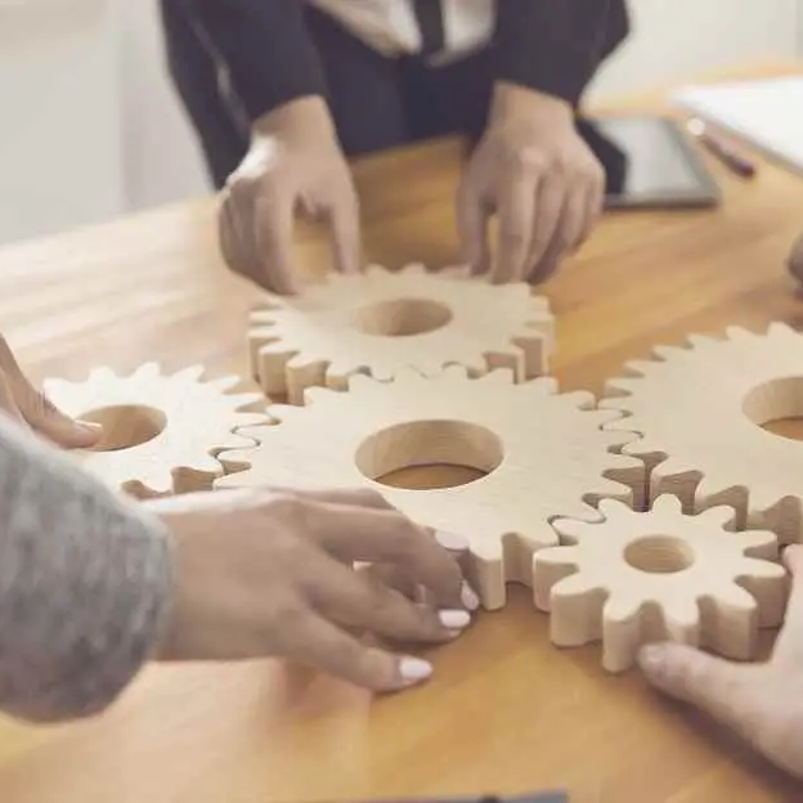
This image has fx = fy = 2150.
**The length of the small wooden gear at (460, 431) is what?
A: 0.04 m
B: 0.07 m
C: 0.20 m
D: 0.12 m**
C

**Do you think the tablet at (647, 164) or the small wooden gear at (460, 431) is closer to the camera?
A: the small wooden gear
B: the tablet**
A

